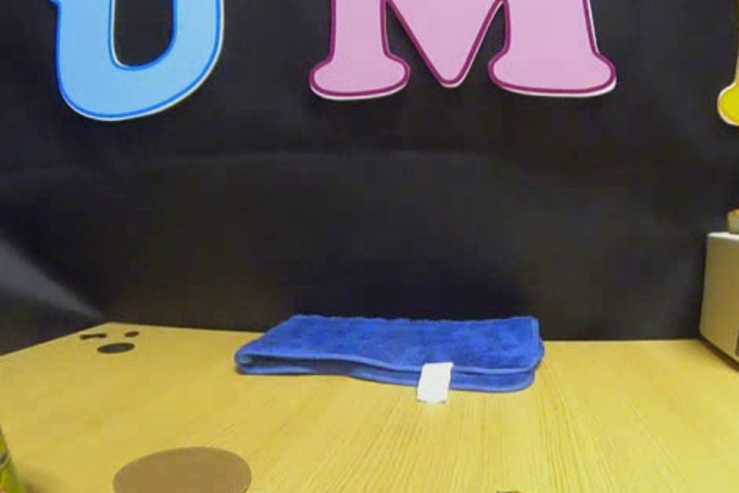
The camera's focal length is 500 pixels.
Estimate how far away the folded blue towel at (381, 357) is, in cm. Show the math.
Real span ≈ 36.9 cm
Edges: (234, 357), (542, 359)
Span in the image = sqrt((542 - 234)^2 + (359 - 357)^2) = 308 px
Distance = focal length * real span / span in the image = 500 * 36.9 / 308 = 59.9 cm
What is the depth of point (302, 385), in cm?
54.2
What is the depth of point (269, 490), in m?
0.305
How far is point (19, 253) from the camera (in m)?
0.758
